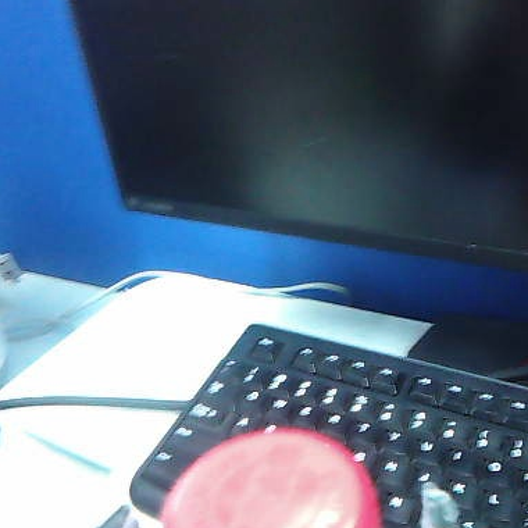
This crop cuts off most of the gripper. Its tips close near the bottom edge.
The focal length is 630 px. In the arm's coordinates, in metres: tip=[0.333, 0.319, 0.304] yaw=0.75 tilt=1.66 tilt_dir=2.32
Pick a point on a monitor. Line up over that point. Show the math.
Monitor: pixel (442, 99)
Spot straight below the gripper: (281, 510)
Error right in the image ≈ 0.051 m
Error up in the image ≈ 0.225 m
Image right, in the arm's axes = (cos(yaw), sin(yaw)) = (cos(0.75), sin(0.75)) = (0.732, 0.682)
Image up, in the arm's axes = (-sin(yaw), cos(yaw)) = (-0.682, 0.732)
Move = error right · image right + error up · image up = 0.051 · (0.732, 0.682) + 0.225 · (-0.682, 0.732) = (-0.116, 0.199) m
New position = tip + move = (0.333, 0.319) + (-0.116, 0.199) = (0.217, 0.518) m
Length of the move = √((-0.116)² + 0.199²) = 0.230 m
Lined up already (within 0.02 m)? 0.230 ≥ 0.02, so no
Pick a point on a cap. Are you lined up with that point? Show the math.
Cap: pixel (273, 516)
Spot straight below the gripper: (281, 510)
Error right in the image ≈ -0.001 m
Error up in the image ≈ -0.005 m
Image right, in the arm's axes = (cos(yaw), sin(yaw)) = (cos(0.75), sin(0.75)) = (0.732, 0.682)
Image up, in the arm's axes = (-sin(yaw), cos(yaw)) = (-0.682, 0.732)
Move = error right · image right + error up · image up = -0.001 · (0.732, 0.682) + (-0.005) · (-0.682, 0.732) = (0.003, -0.004) m
New position = tip + move = (0.333, 0.319) + (0.003, -0.004) = (0.336, 0.315) m
Length of the move = √(0.003² + (-0.004)²) = 0.005 m
Lined up (within 0.02 m)? 0.005 < 0.02, so yes
